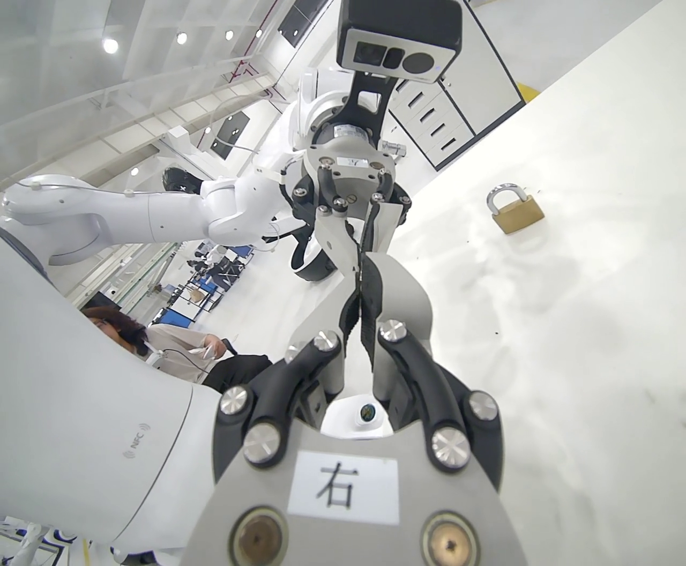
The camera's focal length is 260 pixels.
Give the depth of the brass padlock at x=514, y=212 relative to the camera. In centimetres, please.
28 centimetres.
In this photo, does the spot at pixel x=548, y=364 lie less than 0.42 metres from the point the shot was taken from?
Yes.
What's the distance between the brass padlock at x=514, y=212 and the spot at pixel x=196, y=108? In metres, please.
6.80 metres.
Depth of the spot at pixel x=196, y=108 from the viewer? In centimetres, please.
525 centimetres.
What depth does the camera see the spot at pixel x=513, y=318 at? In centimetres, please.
24 centimetres.
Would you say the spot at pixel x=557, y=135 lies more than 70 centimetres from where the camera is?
No.
